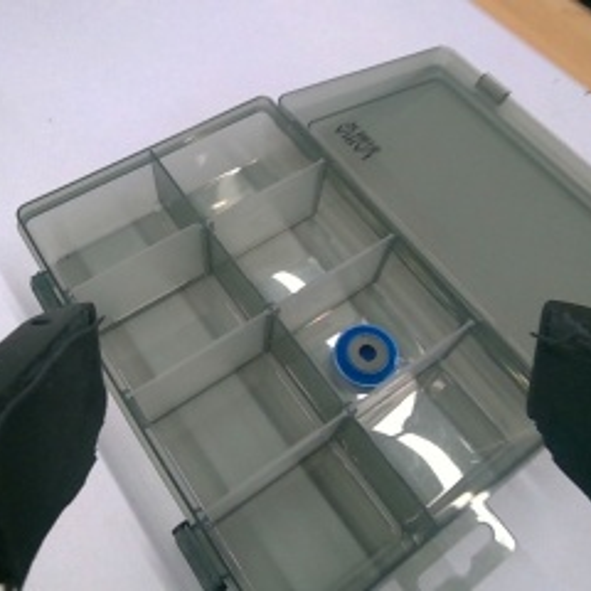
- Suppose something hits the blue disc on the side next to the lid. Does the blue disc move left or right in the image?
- Left.
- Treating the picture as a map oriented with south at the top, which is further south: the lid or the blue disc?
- The lid.
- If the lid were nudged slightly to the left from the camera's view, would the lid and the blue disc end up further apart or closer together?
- Closer together.
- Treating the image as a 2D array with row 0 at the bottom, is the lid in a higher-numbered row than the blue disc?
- Yes.
